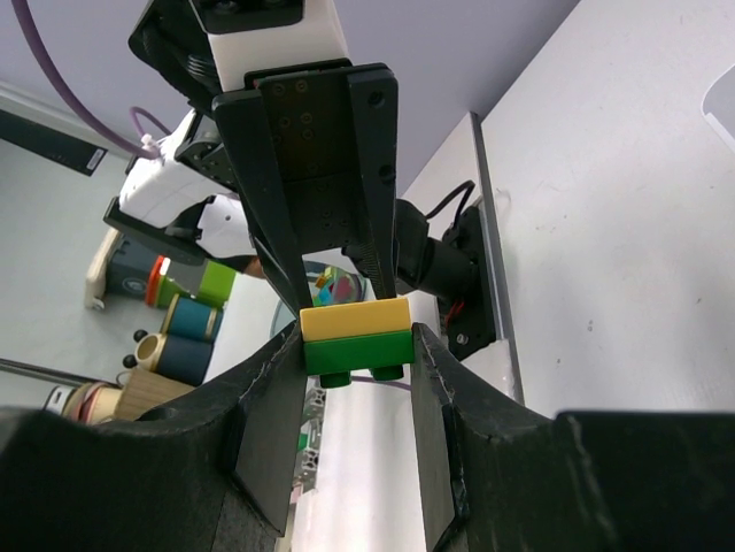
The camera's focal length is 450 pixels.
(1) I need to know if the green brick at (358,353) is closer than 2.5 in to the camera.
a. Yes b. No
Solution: b
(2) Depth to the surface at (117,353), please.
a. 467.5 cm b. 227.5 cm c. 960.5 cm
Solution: b
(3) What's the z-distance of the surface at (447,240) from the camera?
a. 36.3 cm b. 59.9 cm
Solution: b
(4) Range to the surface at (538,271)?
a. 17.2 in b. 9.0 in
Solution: a
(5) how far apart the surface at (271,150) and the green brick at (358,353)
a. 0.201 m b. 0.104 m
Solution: b
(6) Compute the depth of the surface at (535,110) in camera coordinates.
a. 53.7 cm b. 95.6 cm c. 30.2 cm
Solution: a
